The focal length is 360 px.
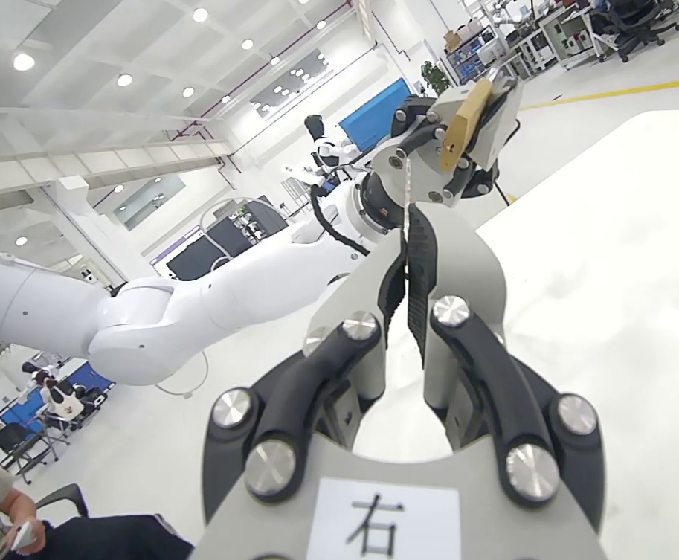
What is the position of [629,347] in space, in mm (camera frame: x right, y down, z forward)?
(220, 53, 248)

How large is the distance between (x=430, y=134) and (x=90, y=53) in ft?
18.586

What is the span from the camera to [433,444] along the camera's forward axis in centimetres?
33.6

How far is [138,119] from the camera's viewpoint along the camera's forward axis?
18.547 ft

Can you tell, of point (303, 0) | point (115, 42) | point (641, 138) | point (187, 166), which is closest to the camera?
point (641, 138)

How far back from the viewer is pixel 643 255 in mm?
291

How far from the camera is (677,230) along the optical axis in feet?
0.914

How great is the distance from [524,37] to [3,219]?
7535mm

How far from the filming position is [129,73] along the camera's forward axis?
189.96 inches

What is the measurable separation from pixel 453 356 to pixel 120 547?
1.413 m

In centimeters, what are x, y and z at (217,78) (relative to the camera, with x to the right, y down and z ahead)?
(-205.3, -338.0, 577.0)

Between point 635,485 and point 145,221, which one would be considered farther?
point 145,221

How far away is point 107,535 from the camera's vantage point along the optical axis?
1.117 metres

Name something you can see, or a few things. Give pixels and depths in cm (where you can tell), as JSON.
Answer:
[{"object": "padlock", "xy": [462, 121], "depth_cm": 20.5}, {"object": "key blade", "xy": [405, 187]}]

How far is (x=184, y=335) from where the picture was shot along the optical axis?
456mm

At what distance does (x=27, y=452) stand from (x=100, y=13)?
5.753 meters

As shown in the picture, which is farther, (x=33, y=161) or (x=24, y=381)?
(x=24, y=381)

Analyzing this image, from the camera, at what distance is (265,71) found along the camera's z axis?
19.421ft
